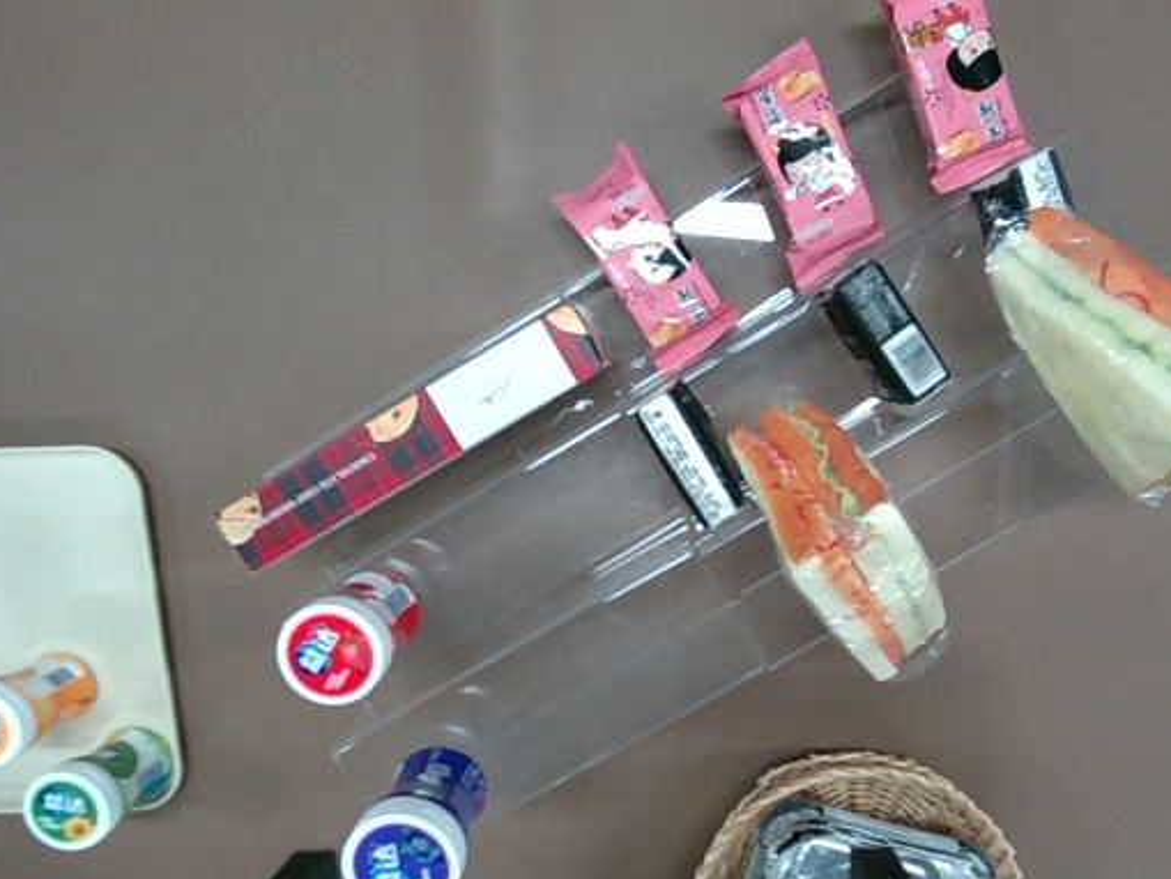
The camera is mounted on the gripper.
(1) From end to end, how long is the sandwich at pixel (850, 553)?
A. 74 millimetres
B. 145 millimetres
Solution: B
